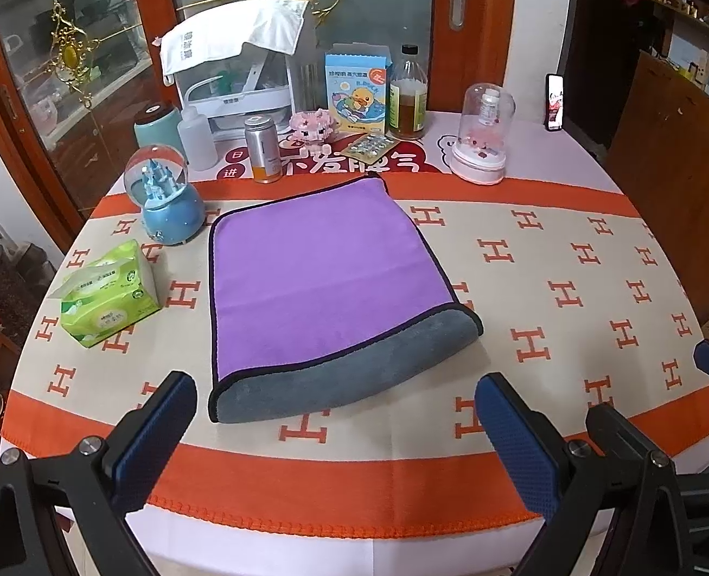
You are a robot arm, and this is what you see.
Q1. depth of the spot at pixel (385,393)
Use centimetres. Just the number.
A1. 33.1

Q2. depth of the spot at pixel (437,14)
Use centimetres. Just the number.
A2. 56.2

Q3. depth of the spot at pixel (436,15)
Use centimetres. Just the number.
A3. 56.4

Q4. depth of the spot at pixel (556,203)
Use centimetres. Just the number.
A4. 52.5

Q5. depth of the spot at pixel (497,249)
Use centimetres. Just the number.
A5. 45.3

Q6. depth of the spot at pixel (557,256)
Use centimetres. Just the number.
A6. 44.6

